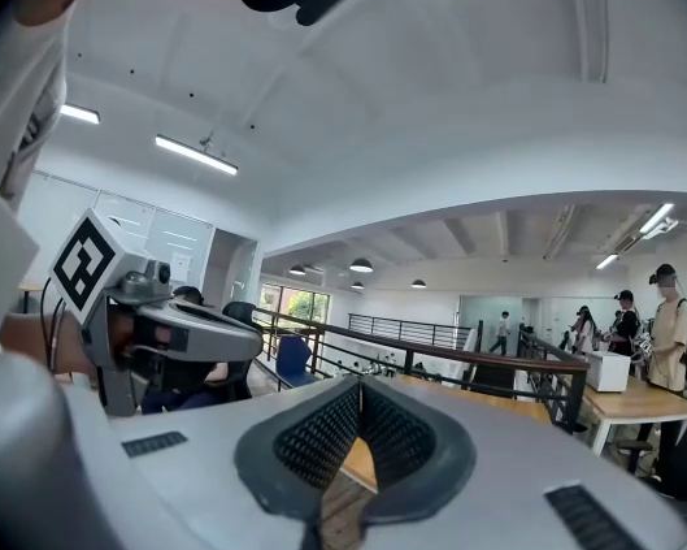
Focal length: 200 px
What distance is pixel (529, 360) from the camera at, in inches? 34.0 in
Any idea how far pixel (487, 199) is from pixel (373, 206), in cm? 115.9 cm
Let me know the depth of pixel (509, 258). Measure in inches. 185.9 in
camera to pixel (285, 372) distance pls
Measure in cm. 190.0 cm
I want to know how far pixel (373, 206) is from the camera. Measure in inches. 81.3 in
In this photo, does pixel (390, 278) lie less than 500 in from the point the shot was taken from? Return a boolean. true
